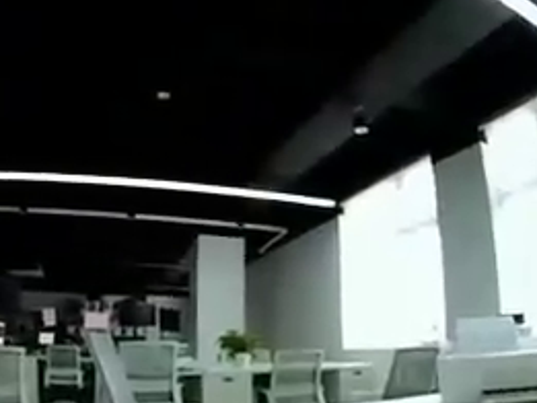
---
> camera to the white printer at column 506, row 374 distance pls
About 1.06 meters.
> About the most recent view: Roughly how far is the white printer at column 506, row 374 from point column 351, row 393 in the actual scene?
About 2.79 meters.
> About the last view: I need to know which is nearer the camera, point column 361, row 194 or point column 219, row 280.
Point column 361, row 194.
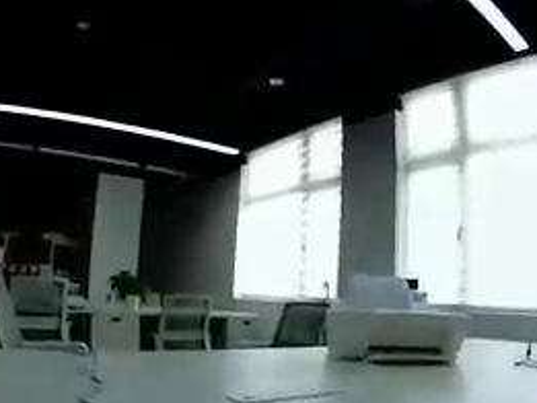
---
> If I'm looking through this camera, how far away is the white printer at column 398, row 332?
About 1.22 meters.
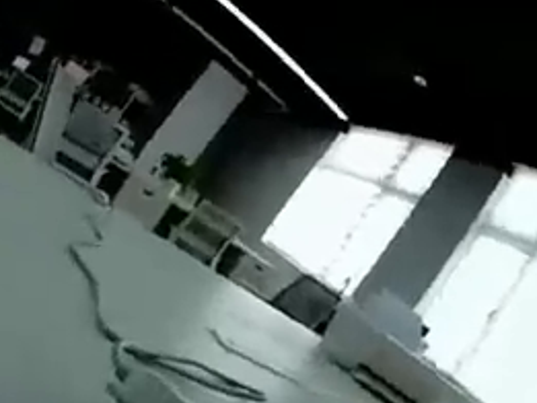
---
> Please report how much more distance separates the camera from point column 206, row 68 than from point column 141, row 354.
About 5.60 meters.
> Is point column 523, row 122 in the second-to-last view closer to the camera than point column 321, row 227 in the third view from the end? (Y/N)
Y.
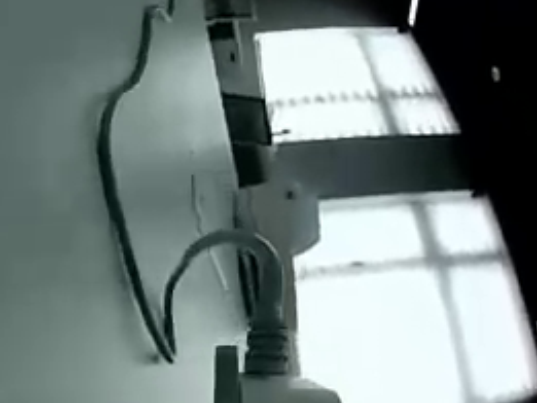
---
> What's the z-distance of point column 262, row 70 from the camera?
About 4.27 meters.
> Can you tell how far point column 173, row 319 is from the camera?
About 0.36 meters.
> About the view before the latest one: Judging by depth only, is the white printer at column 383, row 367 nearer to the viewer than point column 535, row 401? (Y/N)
Y.
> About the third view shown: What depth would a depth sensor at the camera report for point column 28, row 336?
About 0.26 meters.
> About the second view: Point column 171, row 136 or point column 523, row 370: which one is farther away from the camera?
Point column 171, row 136.
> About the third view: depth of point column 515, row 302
About 2.66 meters.
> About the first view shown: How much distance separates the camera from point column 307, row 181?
About 4.90 meters.
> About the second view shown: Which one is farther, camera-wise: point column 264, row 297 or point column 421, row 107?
Point column 264, row 297.
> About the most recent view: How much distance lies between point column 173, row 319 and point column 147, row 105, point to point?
About 0.19 meters.
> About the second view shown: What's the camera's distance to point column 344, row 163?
About 4.00 meters.
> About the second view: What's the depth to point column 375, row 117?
About 3.82 meters.
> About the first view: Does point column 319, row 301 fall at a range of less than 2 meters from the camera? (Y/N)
N.
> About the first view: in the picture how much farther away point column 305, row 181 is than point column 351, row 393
About 1.33 meters.
